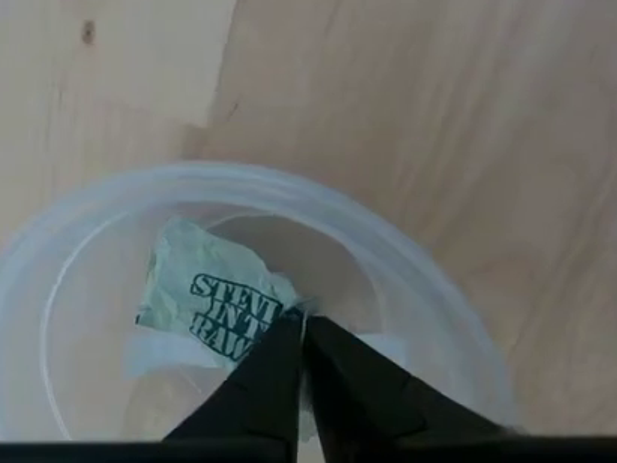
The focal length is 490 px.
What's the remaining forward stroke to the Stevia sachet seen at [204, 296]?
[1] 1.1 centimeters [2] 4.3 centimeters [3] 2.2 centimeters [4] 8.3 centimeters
[3]
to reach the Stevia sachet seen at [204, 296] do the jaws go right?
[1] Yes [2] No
[2]
